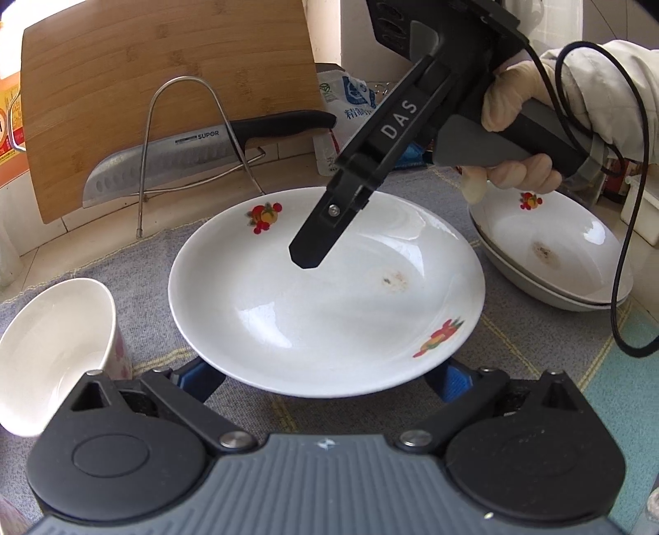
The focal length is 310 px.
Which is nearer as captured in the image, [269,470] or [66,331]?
[269,470]

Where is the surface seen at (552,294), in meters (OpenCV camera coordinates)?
(0.156, 0.012, 0.171)

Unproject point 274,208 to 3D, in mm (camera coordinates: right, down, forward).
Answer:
(-38, -49, 217)

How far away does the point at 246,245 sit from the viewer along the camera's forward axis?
206 millimetres

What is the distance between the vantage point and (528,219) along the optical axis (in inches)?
10.83

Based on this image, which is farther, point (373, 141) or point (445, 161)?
point (445, 161)

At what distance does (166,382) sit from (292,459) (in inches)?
2.18

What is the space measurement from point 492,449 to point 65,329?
238 millimetres

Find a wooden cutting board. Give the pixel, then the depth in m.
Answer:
[182, 48], 0.235 m

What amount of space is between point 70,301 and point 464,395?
224 mm

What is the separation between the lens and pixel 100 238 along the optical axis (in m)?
0.287

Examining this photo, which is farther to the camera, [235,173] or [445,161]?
[235,173]

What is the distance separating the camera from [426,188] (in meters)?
0.345

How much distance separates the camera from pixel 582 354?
0.545 ft

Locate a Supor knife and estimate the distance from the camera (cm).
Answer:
(173, 165), 27.4 cm

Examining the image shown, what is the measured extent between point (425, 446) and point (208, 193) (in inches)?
14.10

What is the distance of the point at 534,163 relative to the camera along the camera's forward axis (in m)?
0.141

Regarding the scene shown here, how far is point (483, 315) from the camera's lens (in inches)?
7.88

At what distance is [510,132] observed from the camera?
13.6 cm
